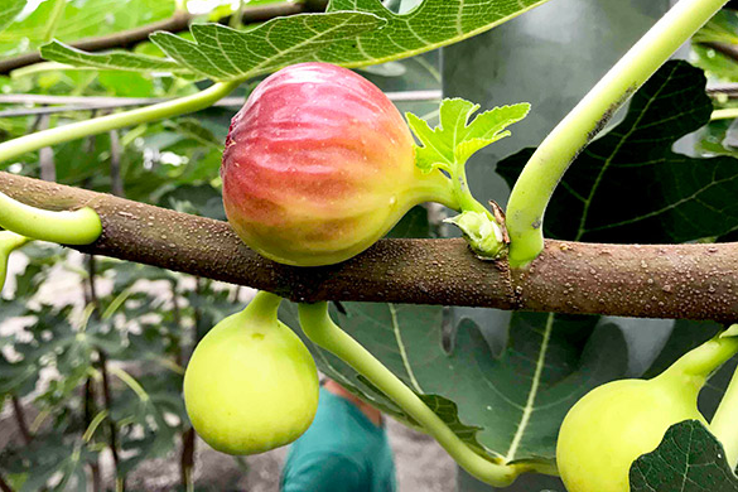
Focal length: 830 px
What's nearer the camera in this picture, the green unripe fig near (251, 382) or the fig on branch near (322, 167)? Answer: The fig on branch.
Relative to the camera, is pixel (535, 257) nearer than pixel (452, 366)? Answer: Yes.
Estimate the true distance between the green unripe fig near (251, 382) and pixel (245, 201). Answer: 53 mm.
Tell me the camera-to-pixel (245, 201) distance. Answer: 187 mm.
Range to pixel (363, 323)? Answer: 314 mm.
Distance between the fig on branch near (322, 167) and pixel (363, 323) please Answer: 140 mm.
